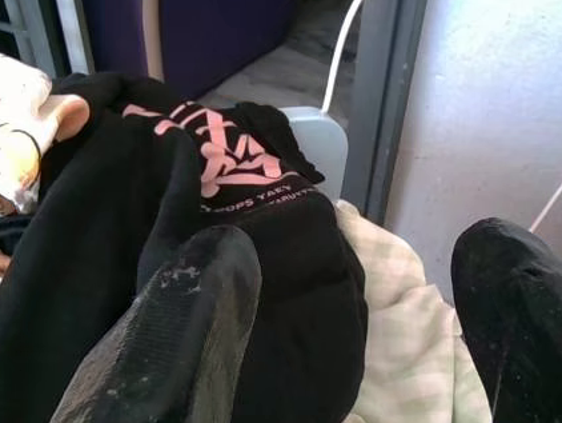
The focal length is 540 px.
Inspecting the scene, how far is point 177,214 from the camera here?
0.210 metres

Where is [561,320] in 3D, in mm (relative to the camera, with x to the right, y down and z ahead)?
(34, 13, 63)

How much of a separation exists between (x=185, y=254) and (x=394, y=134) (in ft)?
2.593

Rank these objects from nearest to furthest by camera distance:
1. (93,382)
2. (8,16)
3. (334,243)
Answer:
(93,382) → (334,243) → (8,16)

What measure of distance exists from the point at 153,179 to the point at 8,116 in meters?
0.061

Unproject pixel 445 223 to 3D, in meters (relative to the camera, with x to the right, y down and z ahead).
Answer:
(0.277, 0.020, 0.885)

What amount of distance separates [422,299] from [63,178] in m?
0.221

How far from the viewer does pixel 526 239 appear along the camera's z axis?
0.285ft

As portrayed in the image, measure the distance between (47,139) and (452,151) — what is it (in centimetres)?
70.5

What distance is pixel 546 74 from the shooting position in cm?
71.4

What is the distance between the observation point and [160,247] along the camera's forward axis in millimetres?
193

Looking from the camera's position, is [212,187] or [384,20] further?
[384,20]

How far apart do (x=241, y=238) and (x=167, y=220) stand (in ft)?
0.354

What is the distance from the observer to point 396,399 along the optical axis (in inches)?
10.57

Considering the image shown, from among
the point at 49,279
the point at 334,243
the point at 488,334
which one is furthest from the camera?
the point at 334,243

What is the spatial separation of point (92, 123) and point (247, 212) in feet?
0.268

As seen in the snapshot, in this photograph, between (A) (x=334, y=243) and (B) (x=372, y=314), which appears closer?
(A) (x=334, y=243)

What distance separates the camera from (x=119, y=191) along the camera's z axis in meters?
0.220

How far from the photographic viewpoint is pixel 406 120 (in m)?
0.831

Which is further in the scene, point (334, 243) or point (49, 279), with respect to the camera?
point (334, 243)

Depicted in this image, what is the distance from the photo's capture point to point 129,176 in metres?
0.230

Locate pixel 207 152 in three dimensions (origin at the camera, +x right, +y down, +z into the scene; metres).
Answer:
(-0.043, -0.035, 0.324)

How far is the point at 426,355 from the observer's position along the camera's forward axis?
11.45 inches
